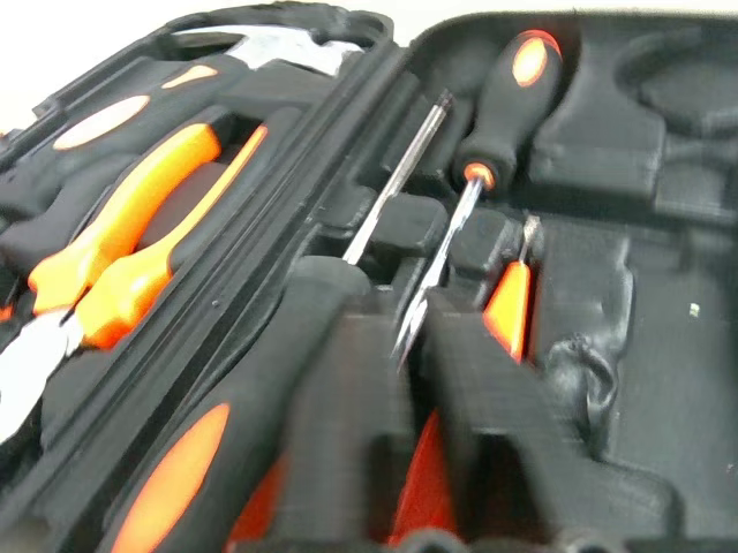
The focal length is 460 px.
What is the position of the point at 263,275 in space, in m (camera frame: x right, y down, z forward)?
(-0.027, -0.001, 0.118)

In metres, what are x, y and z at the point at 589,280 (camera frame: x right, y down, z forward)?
(0.053, 0.000, 0.108)

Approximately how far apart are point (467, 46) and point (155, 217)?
13.6 centimetres

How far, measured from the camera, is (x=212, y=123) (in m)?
0.17

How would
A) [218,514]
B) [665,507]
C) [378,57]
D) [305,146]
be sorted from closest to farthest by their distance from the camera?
1. [218,514]
2. [665,507]
3. [305,146]
4. [378,57]

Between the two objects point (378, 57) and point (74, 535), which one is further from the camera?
point (378, 57)

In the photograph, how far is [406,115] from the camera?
16.5 cm

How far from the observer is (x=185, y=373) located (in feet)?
0.33

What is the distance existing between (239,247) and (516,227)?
2.89 inches

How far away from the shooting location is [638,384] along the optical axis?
0.352ft

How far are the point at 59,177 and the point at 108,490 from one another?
0.392 feet

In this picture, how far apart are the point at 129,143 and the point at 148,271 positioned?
70 mm

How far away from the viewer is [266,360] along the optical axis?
0.290 feet

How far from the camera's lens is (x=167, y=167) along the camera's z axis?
0.493ft

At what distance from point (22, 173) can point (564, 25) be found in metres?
0.21

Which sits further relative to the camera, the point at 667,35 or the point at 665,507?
the point at 667,35

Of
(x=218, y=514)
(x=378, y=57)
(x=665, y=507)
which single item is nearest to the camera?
(x=218, y=514)

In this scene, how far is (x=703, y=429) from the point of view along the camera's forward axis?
0.10m

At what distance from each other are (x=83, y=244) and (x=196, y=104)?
80mm

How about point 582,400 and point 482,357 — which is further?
point 582,400

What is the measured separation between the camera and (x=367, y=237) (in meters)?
0.12

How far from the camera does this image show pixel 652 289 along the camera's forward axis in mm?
123

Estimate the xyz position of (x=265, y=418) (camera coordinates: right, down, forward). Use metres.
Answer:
(-0.018, 0.025, 0.080)
